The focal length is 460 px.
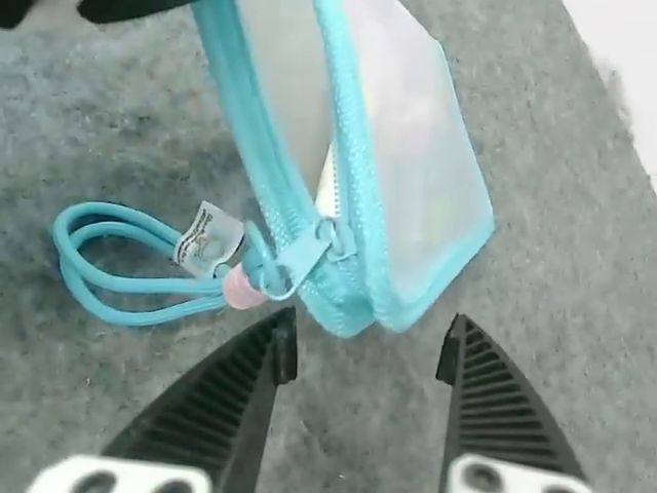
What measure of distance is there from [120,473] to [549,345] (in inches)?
10.71

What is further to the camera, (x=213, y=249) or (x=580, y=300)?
(x=580, y=300)

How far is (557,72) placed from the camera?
356 mm

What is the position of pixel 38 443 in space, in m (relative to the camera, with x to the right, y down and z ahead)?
(-0.114, 0.074, 0.175)

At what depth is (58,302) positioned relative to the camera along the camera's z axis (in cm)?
18.9

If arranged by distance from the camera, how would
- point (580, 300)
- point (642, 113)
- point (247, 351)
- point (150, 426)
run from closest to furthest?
point (150, 426) < point (247, 351) < point (580, 300) < point (642, 113)

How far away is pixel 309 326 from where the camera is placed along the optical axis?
229 mm

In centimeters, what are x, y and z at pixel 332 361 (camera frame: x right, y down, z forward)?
(-0.3, 5.6, 22.8)

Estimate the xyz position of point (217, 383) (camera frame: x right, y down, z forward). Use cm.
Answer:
(-2.5, 2.9, 9.7)

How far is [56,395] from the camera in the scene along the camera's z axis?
0.18 metres

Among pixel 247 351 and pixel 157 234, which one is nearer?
pixel 247 351

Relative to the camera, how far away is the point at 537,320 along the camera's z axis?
0.944 feet

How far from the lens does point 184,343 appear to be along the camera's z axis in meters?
0.20

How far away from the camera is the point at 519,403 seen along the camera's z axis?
95mm

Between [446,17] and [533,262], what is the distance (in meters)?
0.17

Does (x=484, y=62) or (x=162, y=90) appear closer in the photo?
(x=162, y=90)

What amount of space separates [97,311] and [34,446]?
0.177ft

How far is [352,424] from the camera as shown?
0.739 feet

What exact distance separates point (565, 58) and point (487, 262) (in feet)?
0.65

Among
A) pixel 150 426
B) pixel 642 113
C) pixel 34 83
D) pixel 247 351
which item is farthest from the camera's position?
pixel 642 113

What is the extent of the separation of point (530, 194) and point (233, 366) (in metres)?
0.27

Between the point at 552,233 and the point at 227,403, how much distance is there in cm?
27.9

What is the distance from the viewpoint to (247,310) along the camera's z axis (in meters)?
0.22
